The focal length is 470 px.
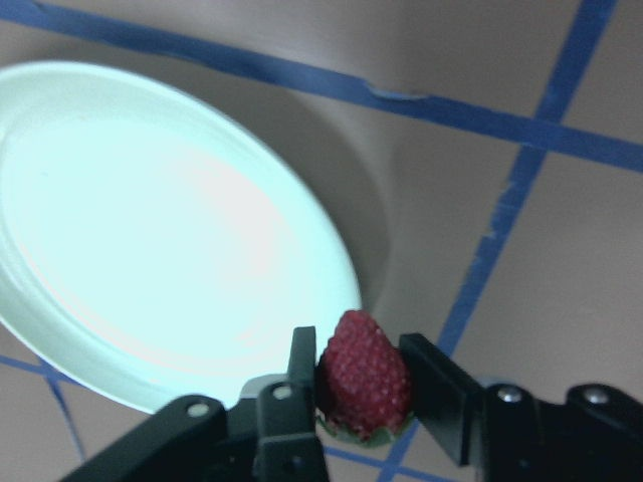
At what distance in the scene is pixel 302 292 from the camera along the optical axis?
0.207m

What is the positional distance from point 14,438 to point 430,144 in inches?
16.29

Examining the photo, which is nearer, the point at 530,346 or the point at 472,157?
the point at 472,157

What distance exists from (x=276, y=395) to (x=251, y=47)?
0.388 ft

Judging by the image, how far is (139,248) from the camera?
223mm

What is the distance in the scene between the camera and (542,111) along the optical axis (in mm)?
159

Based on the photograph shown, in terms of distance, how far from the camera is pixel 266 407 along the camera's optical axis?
0.341ft

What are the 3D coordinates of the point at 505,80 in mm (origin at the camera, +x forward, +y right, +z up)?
(155, 58, 53)

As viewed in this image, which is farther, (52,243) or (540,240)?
(52,243)

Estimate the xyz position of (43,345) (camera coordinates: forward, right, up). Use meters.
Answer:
(0.260, -0.159, -0.059)

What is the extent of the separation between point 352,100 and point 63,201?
141mm

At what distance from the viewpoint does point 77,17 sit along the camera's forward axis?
170 millimetres

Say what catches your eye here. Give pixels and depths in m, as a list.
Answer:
- plate (131, 241): 0.222 m
- red strawberry (362, 377): 0.131 m

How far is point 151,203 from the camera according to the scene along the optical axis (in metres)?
0.206

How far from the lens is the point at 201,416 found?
0.102 m

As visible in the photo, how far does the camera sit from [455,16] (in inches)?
5.79

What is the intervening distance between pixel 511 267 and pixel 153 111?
0.154m

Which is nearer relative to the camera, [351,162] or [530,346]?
[351,162]
